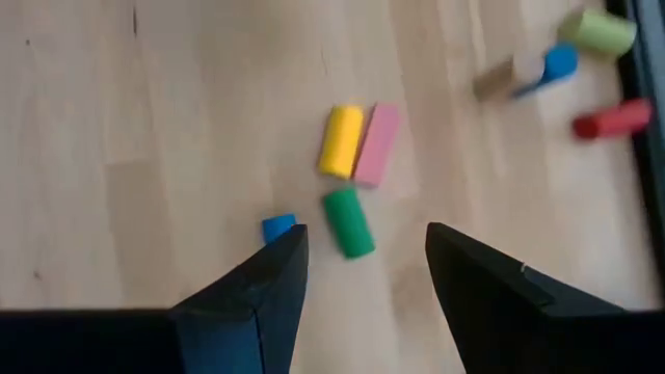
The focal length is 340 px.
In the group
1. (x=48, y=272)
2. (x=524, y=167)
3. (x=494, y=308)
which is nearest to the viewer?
(x=494, y=308)

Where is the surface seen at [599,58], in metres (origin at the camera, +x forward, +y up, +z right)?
(0.360, 0.137, 0.286)

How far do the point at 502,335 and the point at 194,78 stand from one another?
31.9 centimetres

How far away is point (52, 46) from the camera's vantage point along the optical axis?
0.981ft

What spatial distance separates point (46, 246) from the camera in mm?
288

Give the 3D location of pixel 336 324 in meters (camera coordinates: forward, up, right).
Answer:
(0.313, -0.127, 0.005)

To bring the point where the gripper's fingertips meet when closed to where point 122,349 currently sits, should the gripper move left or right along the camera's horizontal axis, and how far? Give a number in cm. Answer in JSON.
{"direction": "left", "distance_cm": 3.2}

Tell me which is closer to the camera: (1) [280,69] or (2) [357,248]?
(2) [357,248]

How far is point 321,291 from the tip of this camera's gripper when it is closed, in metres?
0.219

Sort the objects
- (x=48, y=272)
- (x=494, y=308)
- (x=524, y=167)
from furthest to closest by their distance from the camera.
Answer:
1. (x=524, y=167)
2. (x=48, y=272)
3. (x=494, y=308)

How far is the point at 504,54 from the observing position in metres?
0.348

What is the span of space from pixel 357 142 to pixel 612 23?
0.920 feet

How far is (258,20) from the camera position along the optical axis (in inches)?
12.66

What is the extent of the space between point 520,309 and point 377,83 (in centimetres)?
29.5

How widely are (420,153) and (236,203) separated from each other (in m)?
0.181

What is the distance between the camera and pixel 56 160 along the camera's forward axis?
29.3 cm

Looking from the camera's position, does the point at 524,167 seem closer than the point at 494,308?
No

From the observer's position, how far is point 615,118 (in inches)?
12.88

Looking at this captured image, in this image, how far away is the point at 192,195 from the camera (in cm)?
30.5

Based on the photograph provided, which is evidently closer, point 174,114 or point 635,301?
point 174,114

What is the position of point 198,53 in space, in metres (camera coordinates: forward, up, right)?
(0.313, 0.123, -0.122)

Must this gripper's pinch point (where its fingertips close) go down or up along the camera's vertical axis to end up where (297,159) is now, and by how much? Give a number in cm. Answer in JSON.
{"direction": "up", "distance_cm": 4.4}

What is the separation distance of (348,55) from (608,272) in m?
0.346

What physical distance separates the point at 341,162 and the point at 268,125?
0.079 m

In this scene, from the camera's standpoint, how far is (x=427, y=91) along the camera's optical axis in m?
0.336

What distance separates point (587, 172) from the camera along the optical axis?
352 millimetres

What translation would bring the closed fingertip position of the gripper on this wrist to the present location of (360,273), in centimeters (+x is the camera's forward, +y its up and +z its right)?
(21.0, -6.3, 1.7)
